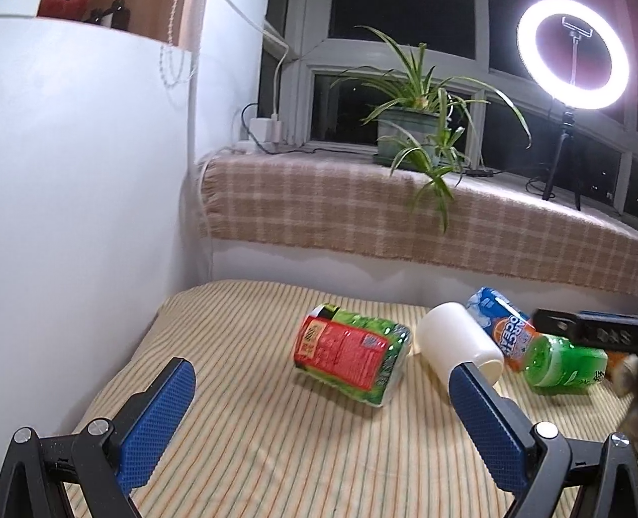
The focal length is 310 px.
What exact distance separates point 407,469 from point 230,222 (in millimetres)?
442

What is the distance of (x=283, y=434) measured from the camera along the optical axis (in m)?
0.24

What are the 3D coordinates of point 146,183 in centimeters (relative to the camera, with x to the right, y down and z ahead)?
(-24.2, -10.9, 37.9)

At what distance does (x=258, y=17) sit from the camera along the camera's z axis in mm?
579

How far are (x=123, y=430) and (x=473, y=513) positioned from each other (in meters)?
0.26

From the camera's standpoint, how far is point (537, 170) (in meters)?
1.06

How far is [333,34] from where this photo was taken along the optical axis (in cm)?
98.7

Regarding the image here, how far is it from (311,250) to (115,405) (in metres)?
0.37

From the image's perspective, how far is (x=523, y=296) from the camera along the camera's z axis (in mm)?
469

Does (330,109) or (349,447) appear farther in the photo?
(330,109)

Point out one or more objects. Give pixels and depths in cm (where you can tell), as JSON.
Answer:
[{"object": "yellow striped cloth", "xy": [318, 486], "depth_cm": 19.6}, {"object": "potted plant", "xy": [413, 129]}, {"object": "green bottle", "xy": [563, 361], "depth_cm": 26.4}, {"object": "lit ring light", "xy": [571, 53]}]

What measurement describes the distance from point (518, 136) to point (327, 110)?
804 mm

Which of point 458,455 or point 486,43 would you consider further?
point 486,43

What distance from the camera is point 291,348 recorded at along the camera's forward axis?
14.03 inches

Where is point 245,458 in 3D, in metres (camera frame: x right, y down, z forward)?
(-0.062, 0.165, 0.213)

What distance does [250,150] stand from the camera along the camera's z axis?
23.86 inches

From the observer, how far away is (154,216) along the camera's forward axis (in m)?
0.41

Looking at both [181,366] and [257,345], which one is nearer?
[181,366]
